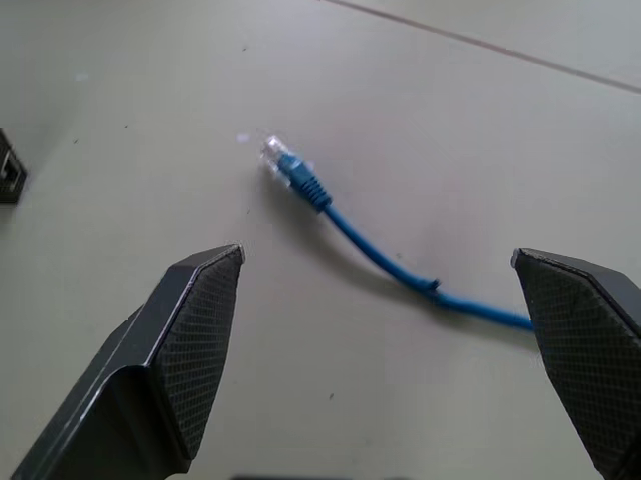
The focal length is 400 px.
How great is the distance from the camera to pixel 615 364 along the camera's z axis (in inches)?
2.56

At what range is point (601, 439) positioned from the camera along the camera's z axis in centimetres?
6.8

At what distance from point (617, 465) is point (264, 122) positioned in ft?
0.602

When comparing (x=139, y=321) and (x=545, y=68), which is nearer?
(x=139, y=321)

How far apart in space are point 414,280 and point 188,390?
0.114m

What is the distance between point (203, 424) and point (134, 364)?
0.023 m

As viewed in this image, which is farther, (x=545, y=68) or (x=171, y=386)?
(x=545, y=68)

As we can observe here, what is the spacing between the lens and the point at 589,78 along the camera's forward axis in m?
0.227

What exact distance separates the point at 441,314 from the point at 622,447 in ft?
0.309

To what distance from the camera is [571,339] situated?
0.077 metres

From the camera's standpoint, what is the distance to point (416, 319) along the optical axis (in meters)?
0.157

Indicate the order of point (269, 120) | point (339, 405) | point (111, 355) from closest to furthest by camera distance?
1. point (111, 355)
2. point (339, 405)
3. point (269, 120)

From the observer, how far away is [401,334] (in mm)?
154

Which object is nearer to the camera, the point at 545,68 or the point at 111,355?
the point at 111,355

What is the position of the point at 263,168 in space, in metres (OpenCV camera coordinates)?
(-0.025, -0.034, 0.189)

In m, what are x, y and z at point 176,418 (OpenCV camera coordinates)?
(-0.022, 0.029, 0.063)

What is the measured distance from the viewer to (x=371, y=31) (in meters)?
0.238

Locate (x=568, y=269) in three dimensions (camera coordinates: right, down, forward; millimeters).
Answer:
(51, 6, 80)

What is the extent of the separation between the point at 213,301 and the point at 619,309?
0.240ft

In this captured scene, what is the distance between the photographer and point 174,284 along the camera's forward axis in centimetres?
7.2

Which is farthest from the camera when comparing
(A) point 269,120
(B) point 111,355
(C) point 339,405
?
(A) point 269,120

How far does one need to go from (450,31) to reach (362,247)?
0.163 metres

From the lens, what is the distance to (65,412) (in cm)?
5.3
